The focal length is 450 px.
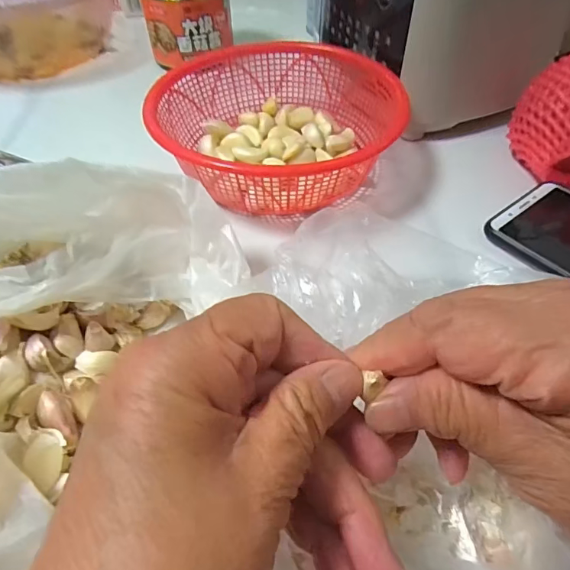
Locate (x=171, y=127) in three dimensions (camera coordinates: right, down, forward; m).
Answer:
(-0.083, -0.115, 0.332)

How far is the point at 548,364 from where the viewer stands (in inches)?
4.37

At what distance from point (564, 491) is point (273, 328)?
0.292 feet

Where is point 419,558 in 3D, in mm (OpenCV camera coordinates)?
(50, 102, 170)

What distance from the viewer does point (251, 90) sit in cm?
38.0

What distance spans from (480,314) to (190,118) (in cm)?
29.5

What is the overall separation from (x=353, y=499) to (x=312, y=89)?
0.332 metres

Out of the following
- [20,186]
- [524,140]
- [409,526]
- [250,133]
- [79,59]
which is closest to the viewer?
[409,526]

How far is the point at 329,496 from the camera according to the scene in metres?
0.134

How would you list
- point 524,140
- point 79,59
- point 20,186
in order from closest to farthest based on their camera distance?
point 20,186
point 524,140
point 79,59

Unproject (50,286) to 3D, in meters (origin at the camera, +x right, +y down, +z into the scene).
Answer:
(-0.107, 0.001, 0.206)

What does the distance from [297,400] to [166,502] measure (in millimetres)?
45

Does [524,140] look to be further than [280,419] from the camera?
Yes

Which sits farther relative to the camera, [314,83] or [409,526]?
[314,83]

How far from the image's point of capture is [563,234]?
1.128 ft

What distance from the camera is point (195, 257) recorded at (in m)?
0.238

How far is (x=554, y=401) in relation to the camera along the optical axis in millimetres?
111

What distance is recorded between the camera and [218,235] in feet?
0.778

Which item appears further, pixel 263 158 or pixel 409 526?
pixel 263 158

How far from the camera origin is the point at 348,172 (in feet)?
1.083

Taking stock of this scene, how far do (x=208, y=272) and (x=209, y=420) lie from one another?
137mm

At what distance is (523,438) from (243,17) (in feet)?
2.248

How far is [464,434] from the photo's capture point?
130 mm
